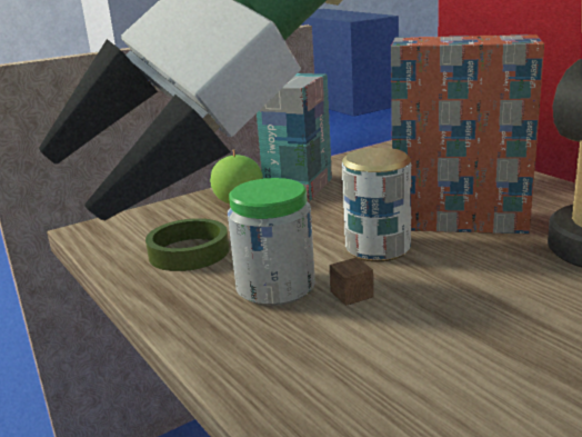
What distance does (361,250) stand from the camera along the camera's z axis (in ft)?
2.371

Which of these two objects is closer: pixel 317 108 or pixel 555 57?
pixel 317 108

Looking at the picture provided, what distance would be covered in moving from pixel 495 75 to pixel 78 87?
45.1 centimetres

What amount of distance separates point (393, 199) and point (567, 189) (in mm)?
328

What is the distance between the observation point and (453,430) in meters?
0.471

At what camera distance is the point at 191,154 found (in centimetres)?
37.9

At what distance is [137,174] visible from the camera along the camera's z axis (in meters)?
0.373

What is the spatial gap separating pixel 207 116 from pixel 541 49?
0.449 m

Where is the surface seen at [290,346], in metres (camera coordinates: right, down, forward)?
(0.000, 0.112, 0.588)

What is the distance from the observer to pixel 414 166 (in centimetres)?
76.0

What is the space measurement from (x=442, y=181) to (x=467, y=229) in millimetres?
67

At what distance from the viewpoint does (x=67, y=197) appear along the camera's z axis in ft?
3.898

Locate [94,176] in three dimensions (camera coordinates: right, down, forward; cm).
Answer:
(-34.4, -7.4, 120.4)

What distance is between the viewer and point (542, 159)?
1031mm

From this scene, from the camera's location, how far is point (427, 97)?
72.7cm
